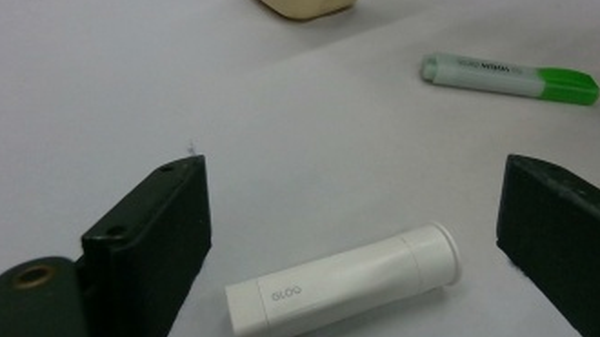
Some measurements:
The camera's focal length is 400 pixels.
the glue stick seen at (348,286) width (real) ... 2.2 centimeters.
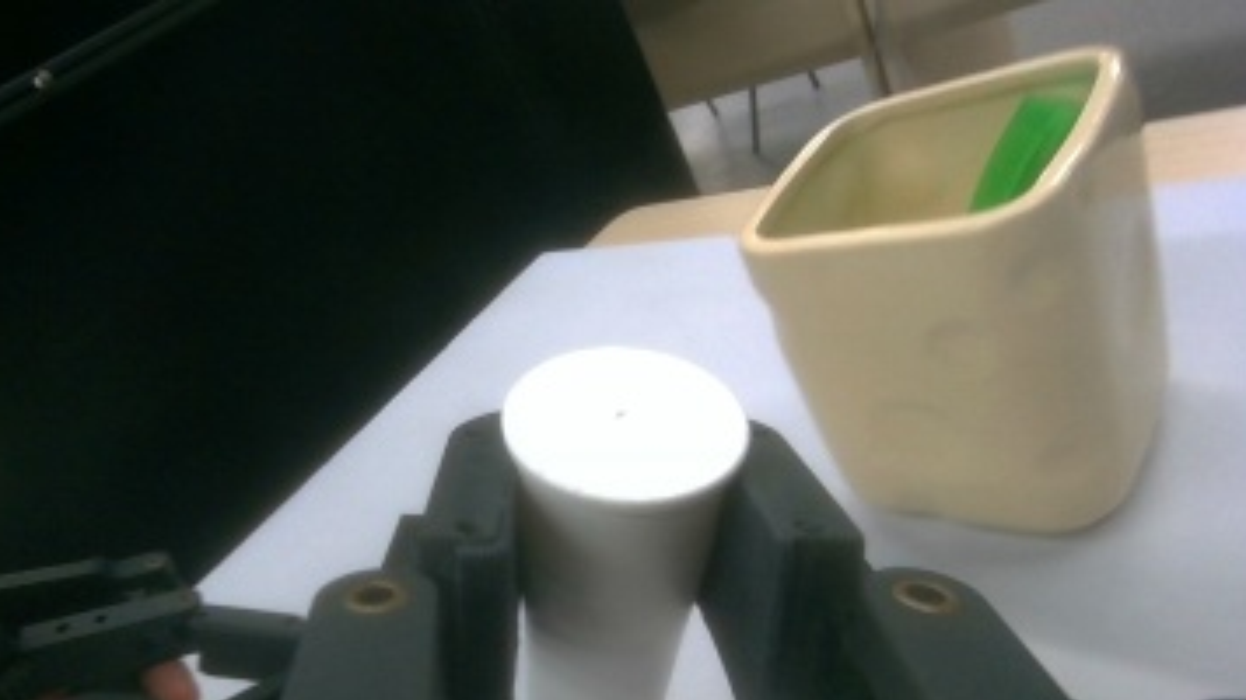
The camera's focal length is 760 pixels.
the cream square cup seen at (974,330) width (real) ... 10.3 centimeters.
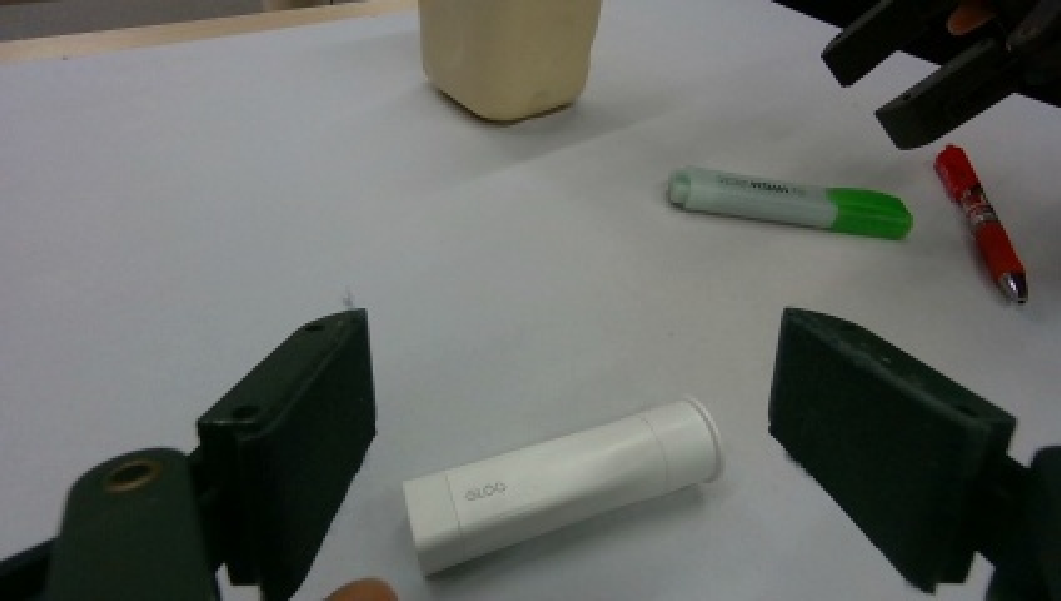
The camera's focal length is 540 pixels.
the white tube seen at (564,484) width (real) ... 2.2 centimeters.
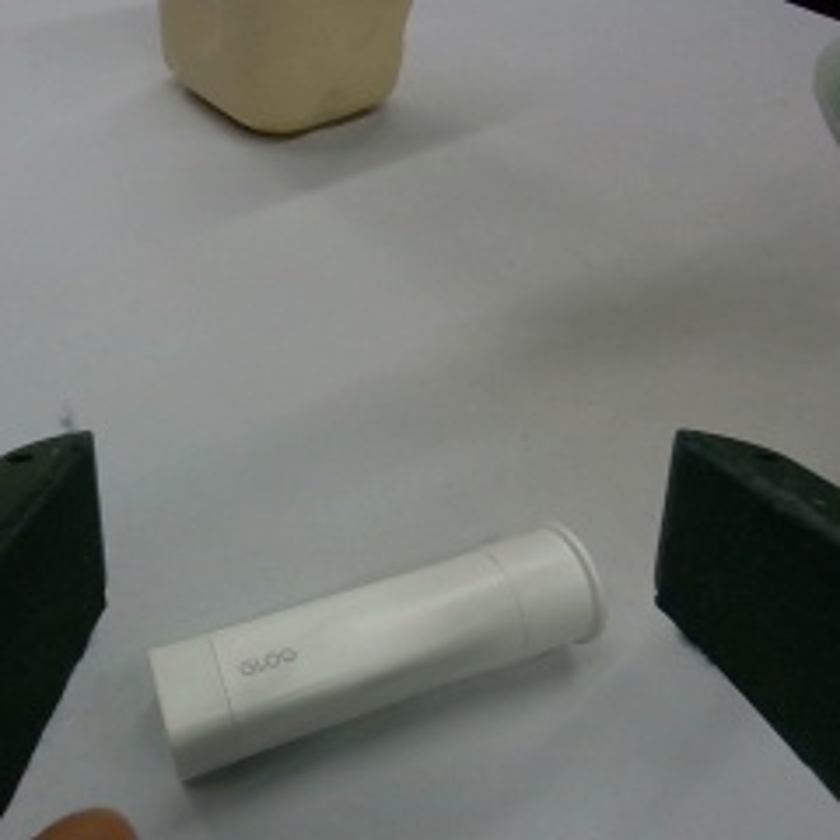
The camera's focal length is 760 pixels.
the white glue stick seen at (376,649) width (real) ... 2.2 centimeters.
